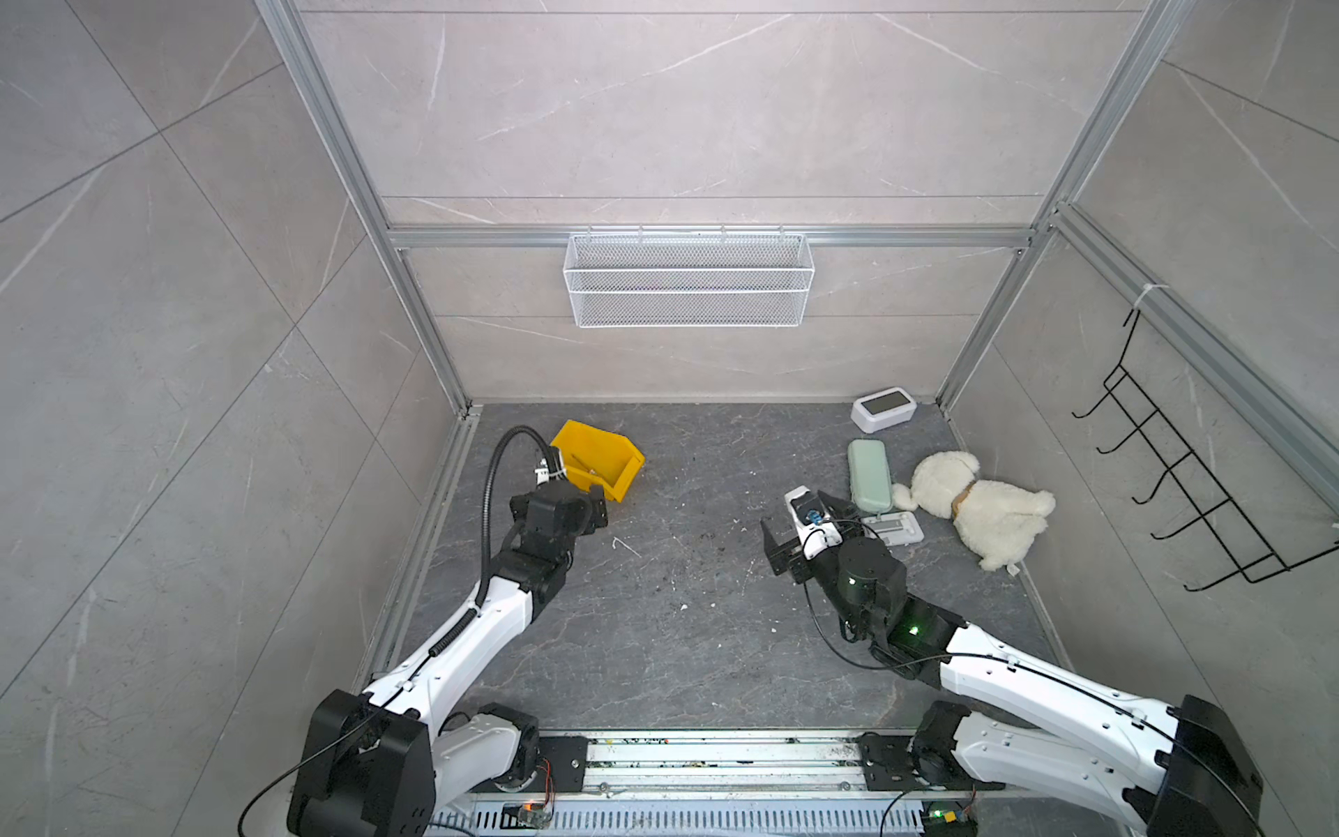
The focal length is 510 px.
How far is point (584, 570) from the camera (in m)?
0.957
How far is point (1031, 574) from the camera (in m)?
1.009
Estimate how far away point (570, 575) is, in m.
0.952
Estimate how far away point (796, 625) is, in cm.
89.4
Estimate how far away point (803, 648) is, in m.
0.859
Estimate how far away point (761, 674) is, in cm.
83.9
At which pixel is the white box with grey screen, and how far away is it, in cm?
(880, 409), 114.5 cm
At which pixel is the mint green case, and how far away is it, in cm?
(870, 472), 106.2 cm
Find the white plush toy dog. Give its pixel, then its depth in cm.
(999, 522), 91.9 cm
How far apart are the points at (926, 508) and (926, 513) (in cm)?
1.5
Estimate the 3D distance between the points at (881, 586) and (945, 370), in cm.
85.0
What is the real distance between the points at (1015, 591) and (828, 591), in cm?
51.8
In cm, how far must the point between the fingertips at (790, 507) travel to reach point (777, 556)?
9.9
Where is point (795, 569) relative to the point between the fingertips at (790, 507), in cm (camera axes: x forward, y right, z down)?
-8.0, -1.1, 7.4
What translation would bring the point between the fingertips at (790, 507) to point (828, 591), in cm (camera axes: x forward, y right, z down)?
-11.4, 2.4, 9.4
